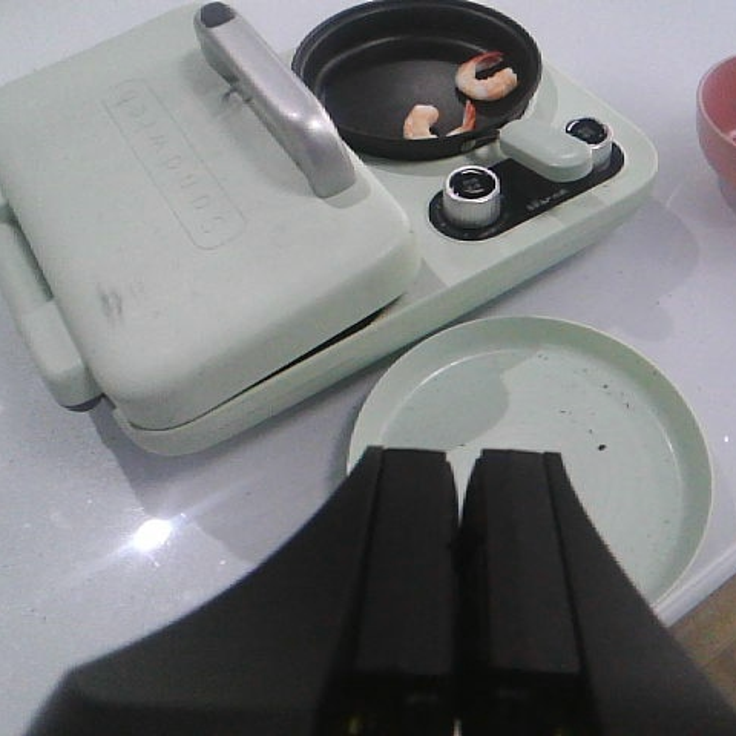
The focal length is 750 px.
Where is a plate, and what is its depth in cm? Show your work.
Location: (540, 384)
Opposite edges: (394, 362), (710, 505)
Apparent size = sqrt((710 - 394)**2 + (505 - 362)**2) = 347 px
Actual size ~ 18.1 cm
Distance from the camera = focal length * actual size / apparent size = 750 * 18.1 / 347 = 39.1 cm
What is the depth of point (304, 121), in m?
0.356
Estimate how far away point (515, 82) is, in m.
0.511
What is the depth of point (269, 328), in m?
0.346
